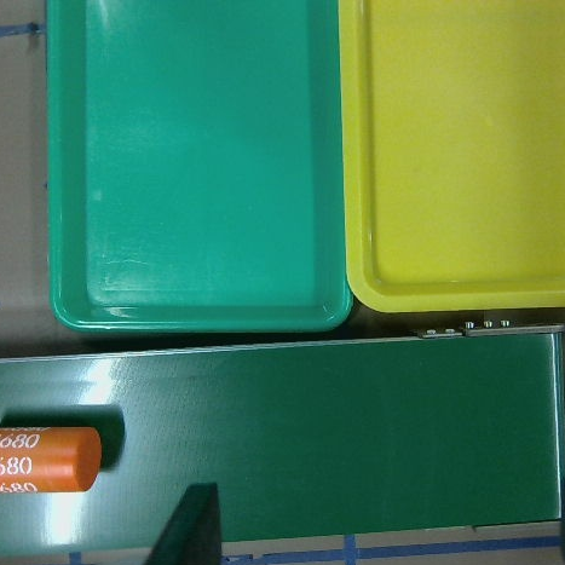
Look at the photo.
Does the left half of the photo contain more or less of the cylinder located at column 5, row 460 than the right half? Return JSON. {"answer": "more"}
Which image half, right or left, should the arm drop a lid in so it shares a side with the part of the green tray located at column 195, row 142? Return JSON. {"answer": "left"}
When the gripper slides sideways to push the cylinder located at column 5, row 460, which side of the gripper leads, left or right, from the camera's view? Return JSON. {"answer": "left"}
